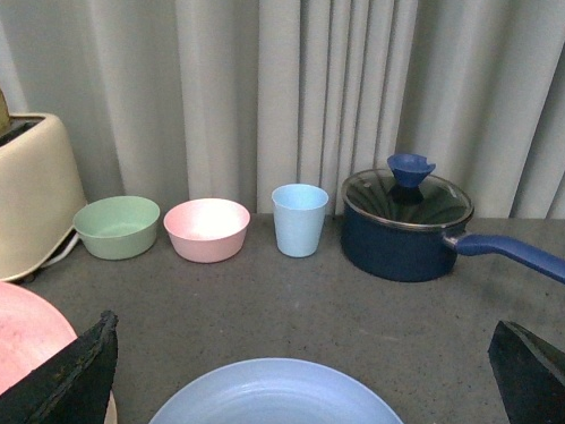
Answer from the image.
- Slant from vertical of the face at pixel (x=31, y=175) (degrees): 4 deg
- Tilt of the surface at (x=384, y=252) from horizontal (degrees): 87 deg
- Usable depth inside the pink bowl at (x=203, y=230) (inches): 1.5 inches
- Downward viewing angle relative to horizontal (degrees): 28 deg
